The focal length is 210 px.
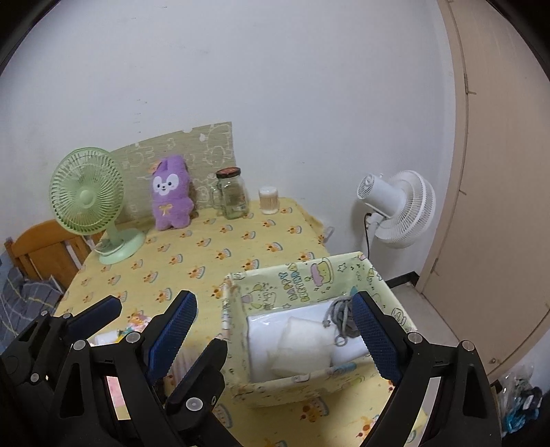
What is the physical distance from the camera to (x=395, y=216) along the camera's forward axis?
0.627 meters

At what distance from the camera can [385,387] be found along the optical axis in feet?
0.624

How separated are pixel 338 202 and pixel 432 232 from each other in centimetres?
71.6

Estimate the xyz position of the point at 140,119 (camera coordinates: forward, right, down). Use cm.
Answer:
(50.0, -42.3, -36.8)

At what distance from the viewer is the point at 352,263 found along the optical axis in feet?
0.946

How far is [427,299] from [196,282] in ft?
4.567

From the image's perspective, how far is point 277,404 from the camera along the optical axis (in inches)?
7.31

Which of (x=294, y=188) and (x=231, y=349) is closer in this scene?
(x=231, y=349)

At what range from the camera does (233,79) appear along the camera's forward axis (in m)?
0.506

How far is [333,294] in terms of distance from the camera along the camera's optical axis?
1.010 ft

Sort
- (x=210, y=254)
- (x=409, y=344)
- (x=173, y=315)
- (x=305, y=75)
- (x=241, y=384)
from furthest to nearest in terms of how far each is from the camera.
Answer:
(x=305, y=75), (x=210, y=254), (x=241, y=384), (x=173, y=315), (x=409, y=344)

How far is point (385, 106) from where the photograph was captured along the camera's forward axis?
61.6cm

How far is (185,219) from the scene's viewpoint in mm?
595

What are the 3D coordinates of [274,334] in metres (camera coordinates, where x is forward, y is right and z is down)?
(0.281, 0.002, 0.141)

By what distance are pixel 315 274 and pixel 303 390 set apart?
0.518 ft

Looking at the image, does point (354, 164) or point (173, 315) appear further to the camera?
point (354, 164)

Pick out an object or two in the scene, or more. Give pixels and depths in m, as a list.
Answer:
- purple plush toy (170, 198): 0.559 m
- yellow cartoon-print fabric box (292, 285): 0.285 m
- folded white cloth (303, 344): 0.240 m

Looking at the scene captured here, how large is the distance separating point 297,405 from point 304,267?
0.184 meters
